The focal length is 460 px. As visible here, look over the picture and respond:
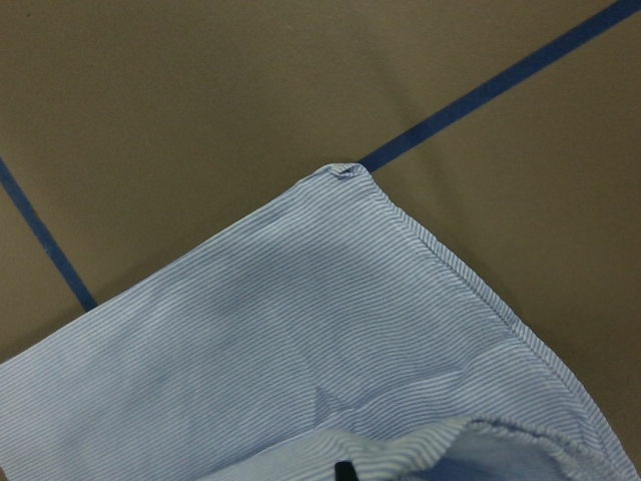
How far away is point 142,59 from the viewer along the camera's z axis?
10.69 inches

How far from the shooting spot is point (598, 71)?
9.53 inches

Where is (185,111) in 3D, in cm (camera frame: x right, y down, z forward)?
(-8.0, -7.5, 27.2)

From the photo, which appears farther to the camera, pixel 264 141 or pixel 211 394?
pixel 211 394

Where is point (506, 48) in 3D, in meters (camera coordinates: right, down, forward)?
(0.098, -0.101, 0.246)

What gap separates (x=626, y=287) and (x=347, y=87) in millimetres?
189

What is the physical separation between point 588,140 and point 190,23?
229mm

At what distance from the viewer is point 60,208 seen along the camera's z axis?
0.29 metres

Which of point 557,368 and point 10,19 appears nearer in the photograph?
point 557,368

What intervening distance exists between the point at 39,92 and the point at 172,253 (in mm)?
127

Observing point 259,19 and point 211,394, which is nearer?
point 259,19

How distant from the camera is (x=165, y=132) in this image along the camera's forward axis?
275 millimetres

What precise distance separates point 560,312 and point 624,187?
0.246ft

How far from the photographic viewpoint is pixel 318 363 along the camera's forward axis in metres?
0.28

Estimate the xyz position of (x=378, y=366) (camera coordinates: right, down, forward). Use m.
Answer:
(0.033, 0.074, 0.270)

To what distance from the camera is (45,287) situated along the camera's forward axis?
11.76 inches

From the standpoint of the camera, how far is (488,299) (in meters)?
0.26

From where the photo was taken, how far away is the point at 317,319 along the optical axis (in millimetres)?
274

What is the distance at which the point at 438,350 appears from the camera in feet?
0.86

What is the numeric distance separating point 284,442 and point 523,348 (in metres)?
0.15

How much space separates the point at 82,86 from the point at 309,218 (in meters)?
0.16
